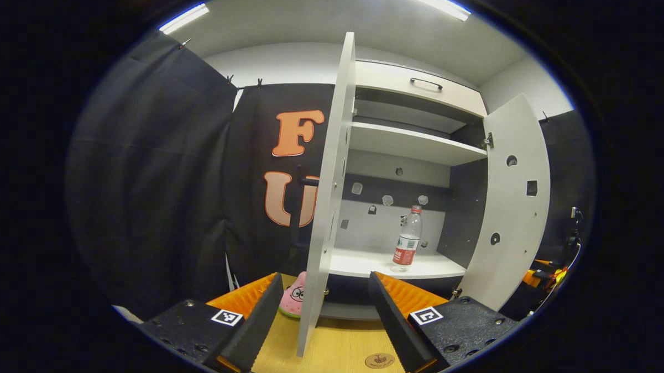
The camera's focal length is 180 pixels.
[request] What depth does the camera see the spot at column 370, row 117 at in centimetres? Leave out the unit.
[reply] 70.5
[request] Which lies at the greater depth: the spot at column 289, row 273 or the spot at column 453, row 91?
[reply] spot at column 289, row 273
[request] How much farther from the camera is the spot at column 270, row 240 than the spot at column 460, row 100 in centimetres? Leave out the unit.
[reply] 40.6
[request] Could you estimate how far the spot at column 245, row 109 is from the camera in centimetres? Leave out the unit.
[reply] 90.3
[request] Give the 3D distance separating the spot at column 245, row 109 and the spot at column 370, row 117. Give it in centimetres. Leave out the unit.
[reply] 75.1
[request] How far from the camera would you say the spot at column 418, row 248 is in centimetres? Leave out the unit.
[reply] 67.3
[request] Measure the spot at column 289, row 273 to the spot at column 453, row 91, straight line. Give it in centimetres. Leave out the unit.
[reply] 118.0
